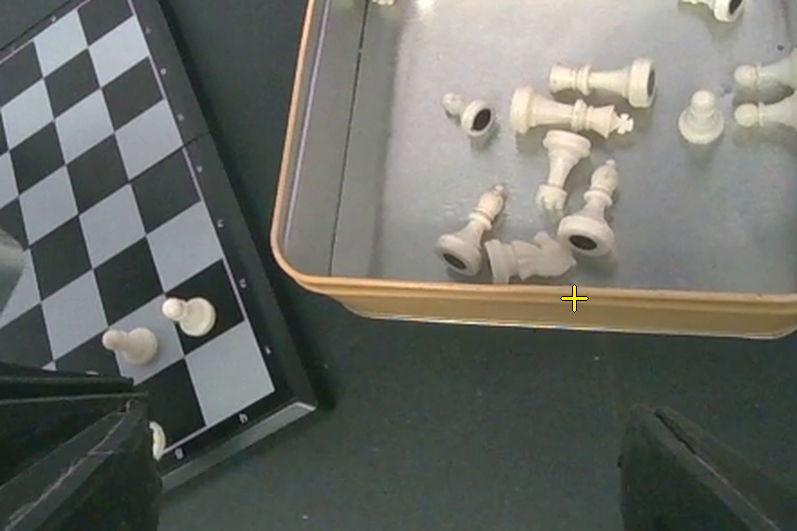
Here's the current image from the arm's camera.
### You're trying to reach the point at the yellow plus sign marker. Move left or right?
Right.

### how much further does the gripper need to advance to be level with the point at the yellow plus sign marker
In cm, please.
10.9 cm.

